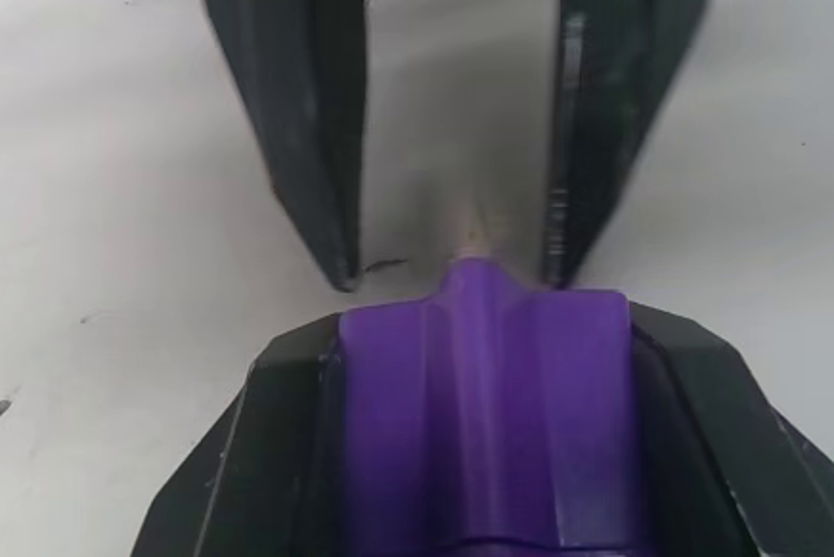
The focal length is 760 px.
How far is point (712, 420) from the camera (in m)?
0.065
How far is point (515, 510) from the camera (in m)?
0.069
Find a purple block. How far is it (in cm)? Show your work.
Location: (490, 433)
Edge pixels: (347, 417), (634, 409)
Size in pixels = √((634 - 347)² + (417 - 409)²) = 287 px
Real size ≈ 2.9 cm
Depth = focal length · real size / size in pixels = 760 · 2.9 / 287 = 7.7 cm
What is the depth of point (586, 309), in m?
0.080
